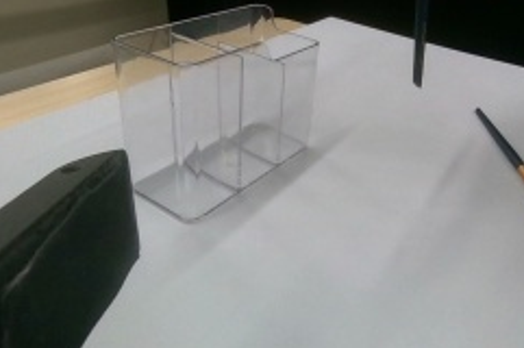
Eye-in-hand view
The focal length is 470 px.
Query: Could you tell me the width of the box? Reply in plain English.
Result: 13.0 cm or so.
Query: How far does the camera sit from the box? Reply in plain English.
Result: The camera is 26.3 cm from the box.
